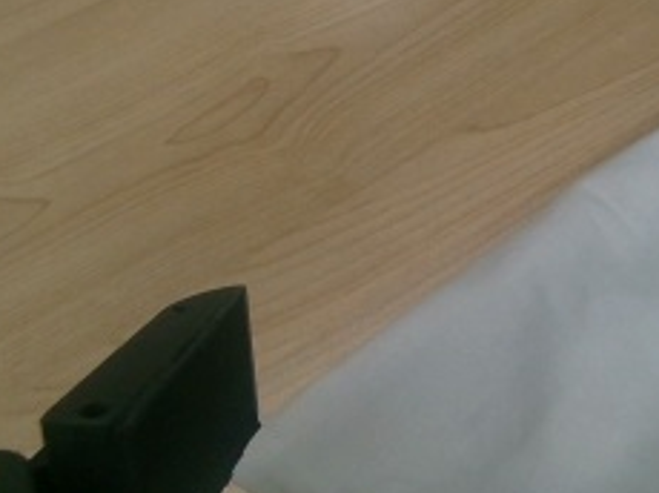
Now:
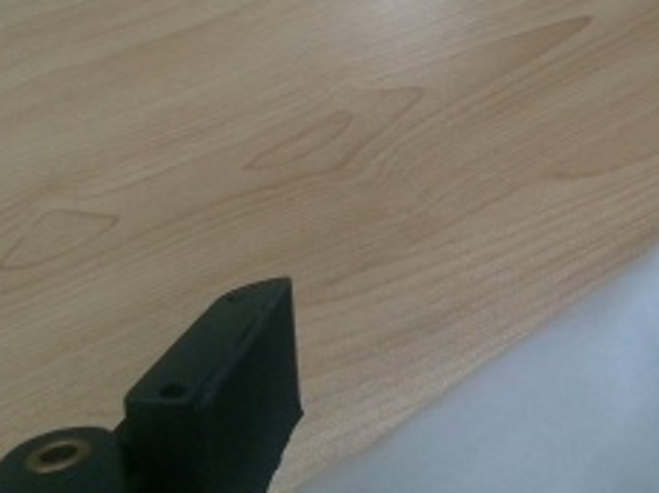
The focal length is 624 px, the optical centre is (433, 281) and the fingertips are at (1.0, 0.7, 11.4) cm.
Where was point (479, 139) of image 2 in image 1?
[395, 96]
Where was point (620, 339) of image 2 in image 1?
[508, 296]
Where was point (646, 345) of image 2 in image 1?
[535, 300]
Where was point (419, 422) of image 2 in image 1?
[331, 379]
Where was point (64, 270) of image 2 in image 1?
[1, 256]
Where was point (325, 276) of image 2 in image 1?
[248, 245]
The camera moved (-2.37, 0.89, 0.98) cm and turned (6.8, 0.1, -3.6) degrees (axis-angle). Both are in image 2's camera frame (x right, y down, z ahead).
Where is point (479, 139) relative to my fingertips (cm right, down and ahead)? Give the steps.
In image 1: (395, 96)
Lens distortion: small
Without the rotation = (395, 96) rotated by (-6.8, -0.1, 3.6) degrees = (404, 172)
Parallax in x = 404 - 479 = -75 px
Pixels from centre = 404 - 433 = -29 px
Depth = (focal length × move right - pixels from centre × move ahead) / parallax = (624 × (-2.37) - (-29) × 0.98) / (-75) = (-1478.88 - (-28.42)) / (-75) = -1450.46 / (-75) = 19.3 cm
Right of the camera = (x - centre x) × depth / focal length = (479 - 433) × 19.3 / 624 = 1.4 cm
Down from the camera = (y - centre y) × depth / focal length = (139 - 281) × 19.3 / 624 = -4.4 cm
Offset = (right, down, depth) - fingertips = (1.4, -4.4, 19.3) - (1.0, 0.7, 11.4) = (0.4, -5.1, 7.9) cm
Between the fingers? no
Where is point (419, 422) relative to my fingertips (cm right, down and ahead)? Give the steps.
In image 1: (331, 379)
Lens distortion: small
Without the rotation = (331, 379) rotated by (-6.8, -0.1, 3.6) degrees = (319, 450)
Parallax in x = 319 - 419 = -100 px
Pixels from centre = 319 - 433 = -114 px
Depth = (focal length × move right - pixels from centre × move ahead) / parallax = (624 × (-2.37) - (-114) × 0.98) / (-100) = (-1478.88 - (-111.72)) / (-100) = -1367.16 / (-100) = 13.7 cm
Right of the camera = (x - centre x) × depth / focal length = (419 - 433) × 13.7 / 624 = -0.3 cm
Down from the camera = (y - centre y) × depth / focal length = (422 - 281) × 13.7 / 624 = 3.1 cm
Offset = (right, down, depth) - fingertips = (-0.3, 3.1, 13.7) - (1.0, 0.7, 11.4) = (-1.3, 2.4, 2.3) cm
Between the fingers? no
